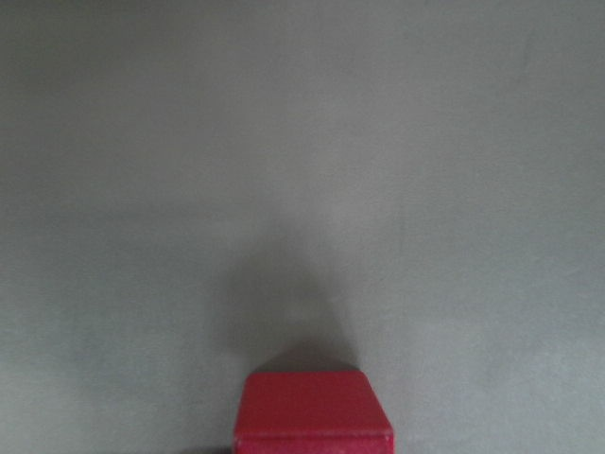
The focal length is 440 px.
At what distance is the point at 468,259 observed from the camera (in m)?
0.186

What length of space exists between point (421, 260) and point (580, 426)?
0.104 meters

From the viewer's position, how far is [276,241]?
0.594 feet

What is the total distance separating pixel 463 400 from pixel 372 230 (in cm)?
8.4

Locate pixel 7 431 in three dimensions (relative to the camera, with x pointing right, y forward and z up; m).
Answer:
(-0.122, 0.180, -0.084)

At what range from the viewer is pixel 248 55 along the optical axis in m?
0.176

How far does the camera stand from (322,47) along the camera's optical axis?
17.7 centimetres

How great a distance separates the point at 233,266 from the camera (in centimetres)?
18.1

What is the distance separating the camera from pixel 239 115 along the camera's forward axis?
0.581 feet

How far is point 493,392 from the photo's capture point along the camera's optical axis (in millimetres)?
190

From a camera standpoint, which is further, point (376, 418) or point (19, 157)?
point (19, 157)

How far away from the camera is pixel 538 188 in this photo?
185 mm

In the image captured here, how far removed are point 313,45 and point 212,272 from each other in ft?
0.330

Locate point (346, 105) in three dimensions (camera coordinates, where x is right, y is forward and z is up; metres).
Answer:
(0.018, 0.179, 0.051)

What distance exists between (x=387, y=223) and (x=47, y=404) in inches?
6.25

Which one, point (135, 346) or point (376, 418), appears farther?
point (135, 346)

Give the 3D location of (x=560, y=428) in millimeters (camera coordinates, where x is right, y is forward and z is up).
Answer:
(113, 193, -88)

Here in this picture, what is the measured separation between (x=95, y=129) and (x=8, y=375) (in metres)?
0.106

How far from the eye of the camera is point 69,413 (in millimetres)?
181

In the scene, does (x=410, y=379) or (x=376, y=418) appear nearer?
(x=376, y=418)

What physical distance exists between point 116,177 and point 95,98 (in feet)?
0.105
